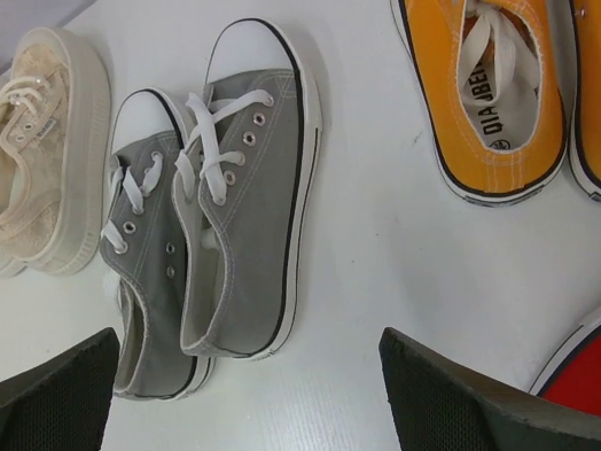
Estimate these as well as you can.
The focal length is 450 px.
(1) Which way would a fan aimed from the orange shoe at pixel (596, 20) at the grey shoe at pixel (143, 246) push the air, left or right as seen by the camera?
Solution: left
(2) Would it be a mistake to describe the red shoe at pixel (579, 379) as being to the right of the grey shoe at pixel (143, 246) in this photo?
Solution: no
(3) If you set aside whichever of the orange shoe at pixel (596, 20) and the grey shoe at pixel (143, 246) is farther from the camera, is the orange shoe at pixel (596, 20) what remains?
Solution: yes
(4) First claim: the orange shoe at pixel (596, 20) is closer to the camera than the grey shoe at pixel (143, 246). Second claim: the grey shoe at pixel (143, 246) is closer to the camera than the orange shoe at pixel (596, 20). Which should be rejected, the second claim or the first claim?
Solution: the second claim
